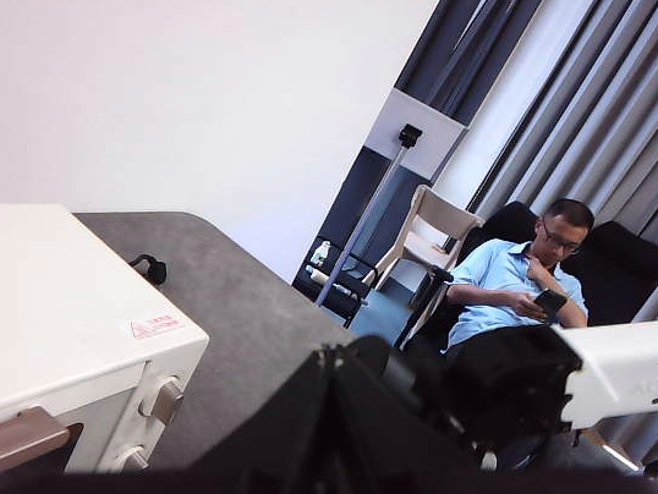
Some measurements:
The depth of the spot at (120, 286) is 43.5 centimeters.
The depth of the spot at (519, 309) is 175.9 centimeters.
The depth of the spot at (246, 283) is 100.6 centimeters.
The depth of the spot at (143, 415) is 42.5 centimeters.
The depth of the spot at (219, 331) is 82.1 centimeters.
